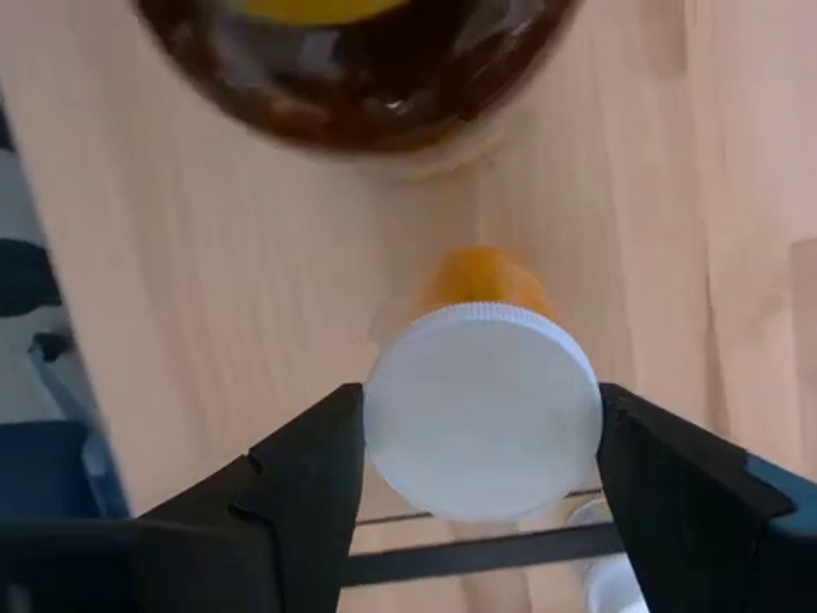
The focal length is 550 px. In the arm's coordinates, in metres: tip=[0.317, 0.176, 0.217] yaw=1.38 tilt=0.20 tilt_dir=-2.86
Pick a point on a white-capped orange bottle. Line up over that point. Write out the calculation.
White-capped orange bottle: at (480, 409)
Where the gripper would land: (486, 404)
Error right in the image ≈ -0.001 m
Error up in the image ≈ 0.002 m
Image right, in the arm's axes = (cos(yaw), sin(yaw)) = (cos(1.38), sin(1.38)) = (0.190, 0.982)
Image up, in the arm's axes = (-sin(yaw), cos(yaw)) = (-0.982, 0.190)
Move = error right × image right + error up × image up = -0.001 × (0.190, 0.982) + 0.002 × (-0.982, 0.190) = (-0.002, -0.001) m
New position = tip + move = (0.317, 0.176) + (-0.002, -0.001) = (0.315, 0.175) m
Distance to move = √((-0.002)² + (-0.001)²) = 0.002 m
Lined up to begin with (within 0.02 m)? 0.002 < 0.02, so yes
